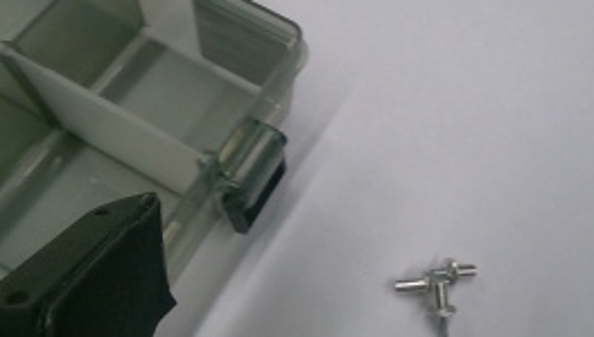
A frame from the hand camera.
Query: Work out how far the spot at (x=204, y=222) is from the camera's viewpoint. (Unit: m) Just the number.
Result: 0.137
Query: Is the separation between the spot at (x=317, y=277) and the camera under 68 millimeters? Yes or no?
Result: no
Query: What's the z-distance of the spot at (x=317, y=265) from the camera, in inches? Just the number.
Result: 6.3
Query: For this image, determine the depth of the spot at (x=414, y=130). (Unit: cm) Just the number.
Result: 18.5
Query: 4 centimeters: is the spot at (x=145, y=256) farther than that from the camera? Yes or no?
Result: yes
